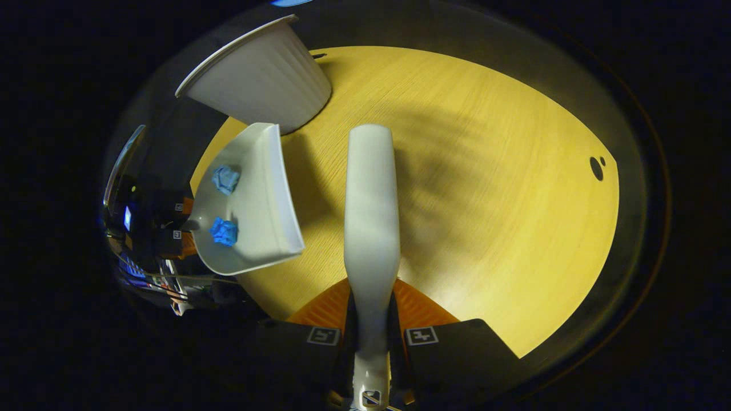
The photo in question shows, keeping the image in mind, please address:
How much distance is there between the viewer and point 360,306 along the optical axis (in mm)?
96

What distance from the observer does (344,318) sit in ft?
0.273

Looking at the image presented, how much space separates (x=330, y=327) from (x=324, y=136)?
0.218m

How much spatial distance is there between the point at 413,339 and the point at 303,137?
0.254 metres

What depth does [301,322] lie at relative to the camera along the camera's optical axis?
75mm

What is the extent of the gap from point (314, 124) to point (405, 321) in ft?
0.829

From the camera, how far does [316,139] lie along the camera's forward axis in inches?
8.13

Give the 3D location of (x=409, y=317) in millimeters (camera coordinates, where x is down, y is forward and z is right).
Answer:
(68, 83, 24)

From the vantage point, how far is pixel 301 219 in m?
0.207

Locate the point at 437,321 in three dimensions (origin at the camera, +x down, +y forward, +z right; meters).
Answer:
(0.069, 0.077, 0.039)

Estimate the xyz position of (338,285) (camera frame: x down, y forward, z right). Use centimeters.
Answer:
(6.3, 12.3, -2.1)

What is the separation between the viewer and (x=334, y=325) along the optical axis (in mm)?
76

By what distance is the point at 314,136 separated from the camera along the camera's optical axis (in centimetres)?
20.8

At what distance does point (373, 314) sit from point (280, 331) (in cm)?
5.6

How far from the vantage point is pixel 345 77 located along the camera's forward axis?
7.86 inches

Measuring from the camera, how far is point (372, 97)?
0.189 meters
